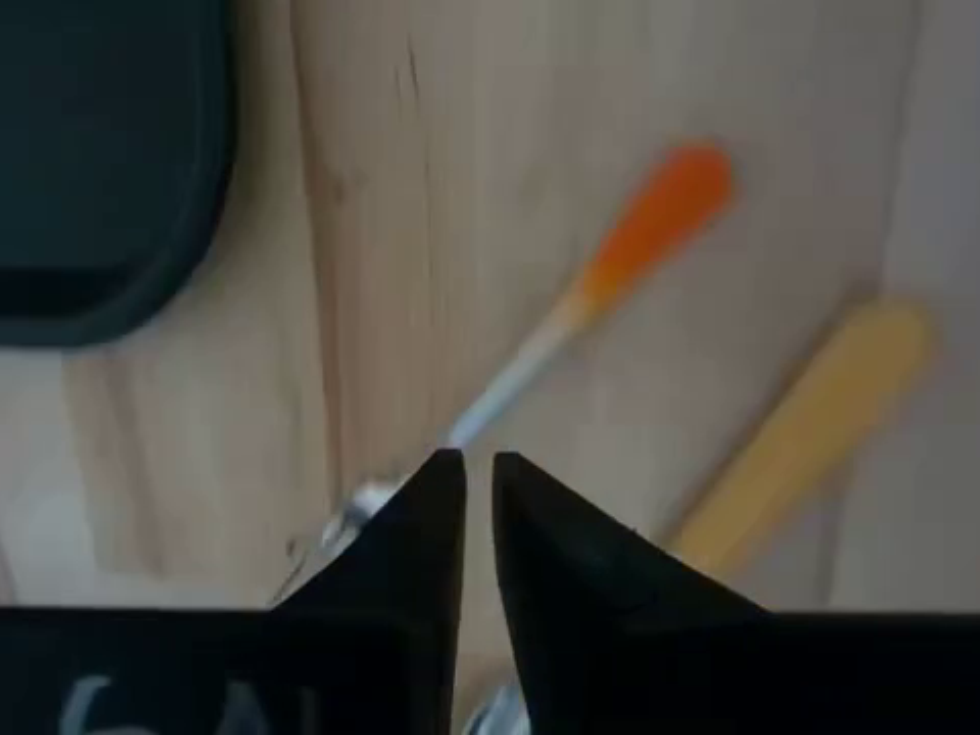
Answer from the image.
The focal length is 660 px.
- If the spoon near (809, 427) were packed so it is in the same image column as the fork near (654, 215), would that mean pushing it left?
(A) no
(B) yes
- B
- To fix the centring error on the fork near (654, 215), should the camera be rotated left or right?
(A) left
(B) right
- B
